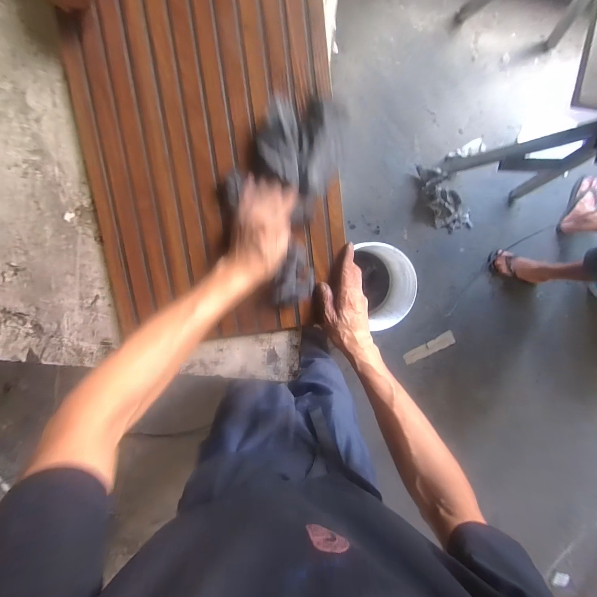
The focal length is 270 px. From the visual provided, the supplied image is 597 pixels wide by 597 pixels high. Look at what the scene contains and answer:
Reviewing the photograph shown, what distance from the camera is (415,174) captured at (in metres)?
1.192

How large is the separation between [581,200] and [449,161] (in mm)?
609

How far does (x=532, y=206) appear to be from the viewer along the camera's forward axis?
1.225 meters

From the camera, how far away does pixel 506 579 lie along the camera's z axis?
9.00 inches

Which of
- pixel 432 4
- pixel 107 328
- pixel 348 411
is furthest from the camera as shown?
pixel 432 4

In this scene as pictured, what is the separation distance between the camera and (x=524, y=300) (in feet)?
4.125

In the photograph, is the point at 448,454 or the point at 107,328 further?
the point at 107,328

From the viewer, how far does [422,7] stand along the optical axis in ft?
3.585

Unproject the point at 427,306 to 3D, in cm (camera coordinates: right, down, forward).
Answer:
(62.3, 3.8, 129.1)

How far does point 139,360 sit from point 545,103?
171.4 cm

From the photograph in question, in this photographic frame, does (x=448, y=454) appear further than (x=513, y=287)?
No

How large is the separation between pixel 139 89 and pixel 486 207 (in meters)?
1.375

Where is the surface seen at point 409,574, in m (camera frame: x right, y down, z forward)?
(0.091, 0.226, 0.219)

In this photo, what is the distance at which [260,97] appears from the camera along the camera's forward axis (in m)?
0.390

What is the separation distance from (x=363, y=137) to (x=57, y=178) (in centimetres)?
108.0

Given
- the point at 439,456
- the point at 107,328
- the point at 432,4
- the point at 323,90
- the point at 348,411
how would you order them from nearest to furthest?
the point at 439,456 → the point at 323,90 → the point at 107,328 → the point at 348,411 → the point at 432,4

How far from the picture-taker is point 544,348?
1.276m

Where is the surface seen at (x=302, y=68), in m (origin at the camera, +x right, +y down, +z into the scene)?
(0.005, -0.332, 0.387)

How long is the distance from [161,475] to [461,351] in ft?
4.983

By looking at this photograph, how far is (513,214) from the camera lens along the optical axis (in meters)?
1.240

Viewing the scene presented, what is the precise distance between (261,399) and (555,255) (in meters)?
1.473

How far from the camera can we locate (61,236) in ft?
1.381
